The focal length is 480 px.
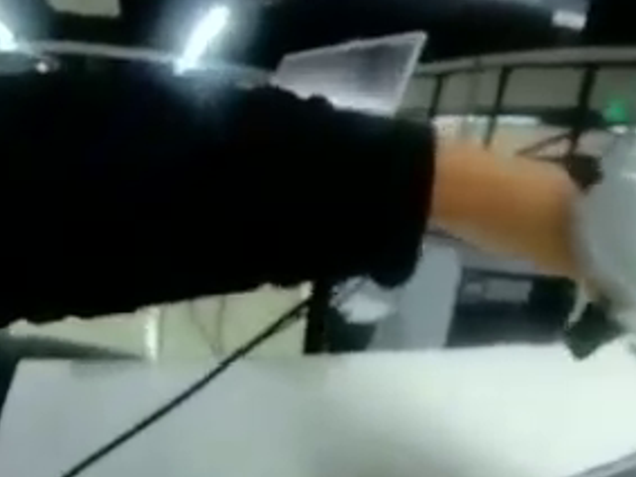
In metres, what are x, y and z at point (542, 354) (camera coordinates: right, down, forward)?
(0.347, 0.179, 0.667)

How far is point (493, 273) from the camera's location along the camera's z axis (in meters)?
2.224

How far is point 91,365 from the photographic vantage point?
0.432 m

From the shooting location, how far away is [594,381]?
573mm

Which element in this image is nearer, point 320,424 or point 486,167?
point 486,167

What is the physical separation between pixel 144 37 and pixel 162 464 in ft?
15.561

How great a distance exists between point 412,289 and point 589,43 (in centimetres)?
270.3

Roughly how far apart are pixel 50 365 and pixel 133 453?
17.2 centimetres

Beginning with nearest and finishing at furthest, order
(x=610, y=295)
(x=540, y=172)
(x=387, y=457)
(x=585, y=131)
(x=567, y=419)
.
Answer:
(x=610, y=295), (x=540, y=172), (x=387, y=457), (x=567, y=419), (x=585, y=131)

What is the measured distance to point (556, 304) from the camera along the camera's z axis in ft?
7.971

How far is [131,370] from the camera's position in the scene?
0.439m

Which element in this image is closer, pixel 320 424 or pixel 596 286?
pixel 596 286

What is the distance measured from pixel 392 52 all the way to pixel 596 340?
1.286ft

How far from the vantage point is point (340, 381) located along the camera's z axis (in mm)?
487

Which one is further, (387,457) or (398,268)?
(387,457)

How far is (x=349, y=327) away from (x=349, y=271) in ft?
7.383

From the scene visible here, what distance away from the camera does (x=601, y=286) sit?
209 millimetres

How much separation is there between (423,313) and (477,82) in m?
3.141

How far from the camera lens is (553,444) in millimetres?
385

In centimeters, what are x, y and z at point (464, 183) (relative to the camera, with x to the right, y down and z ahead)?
(7.6, -3.0, 24.4)

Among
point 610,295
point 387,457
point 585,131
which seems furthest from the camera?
point 585,131

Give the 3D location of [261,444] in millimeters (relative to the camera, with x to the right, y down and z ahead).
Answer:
(-50, 156, 349)

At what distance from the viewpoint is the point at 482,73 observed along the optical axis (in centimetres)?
442.7
